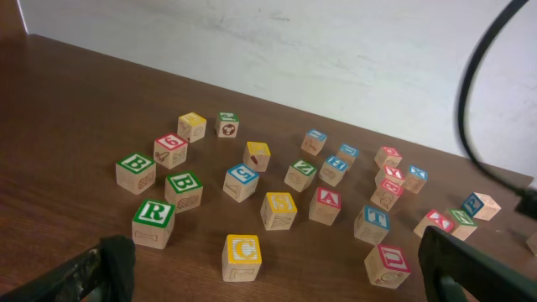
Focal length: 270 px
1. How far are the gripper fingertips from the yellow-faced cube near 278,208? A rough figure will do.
8 in.
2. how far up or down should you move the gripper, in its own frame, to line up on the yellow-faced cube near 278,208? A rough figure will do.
Down 5 in.
